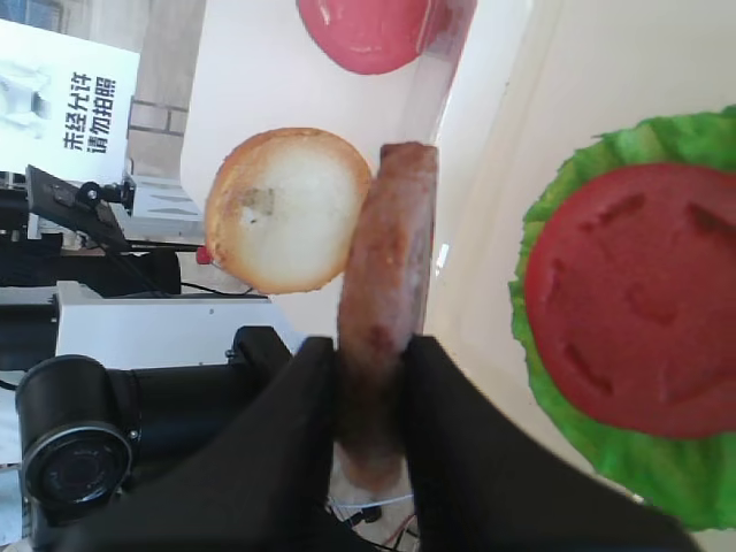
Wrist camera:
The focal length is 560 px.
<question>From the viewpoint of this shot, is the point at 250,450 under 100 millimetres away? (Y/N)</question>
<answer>Y</answer>
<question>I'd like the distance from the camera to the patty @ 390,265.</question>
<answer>Maybe 110 millimetres.</answer>
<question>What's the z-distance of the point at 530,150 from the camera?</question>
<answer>242 millimetres, roughly.</answer>
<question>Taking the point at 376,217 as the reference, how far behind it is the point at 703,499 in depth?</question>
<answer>Roughly 44 millimetres.</answer>
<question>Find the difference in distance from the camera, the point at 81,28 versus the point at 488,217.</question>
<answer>2802 millimetres.</answer>
